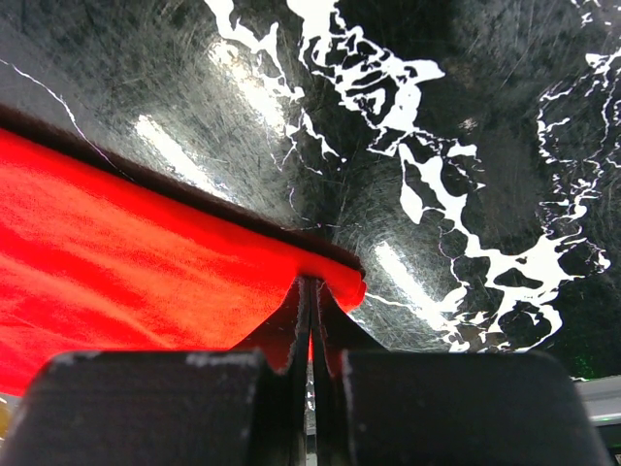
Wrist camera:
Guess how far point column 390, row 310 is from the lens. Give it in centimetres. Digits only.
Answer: 16.2
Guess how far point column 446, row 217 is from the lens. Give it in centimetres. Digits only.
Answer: 12.5
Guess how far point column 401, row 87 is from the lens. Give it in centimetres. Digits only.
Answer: 9.8
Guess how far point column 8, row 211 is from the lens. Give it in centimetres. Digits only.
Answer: 13.8
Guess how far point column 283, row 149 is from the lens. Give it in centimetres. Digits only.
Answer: 11.4
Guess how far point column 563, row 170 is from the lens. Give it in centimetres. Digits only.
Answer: 10.9
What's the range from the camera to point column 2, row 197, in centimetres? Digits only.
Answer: 13.4
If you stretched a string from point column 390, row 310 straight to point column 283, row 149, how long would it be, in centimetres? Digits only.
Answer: 8.5
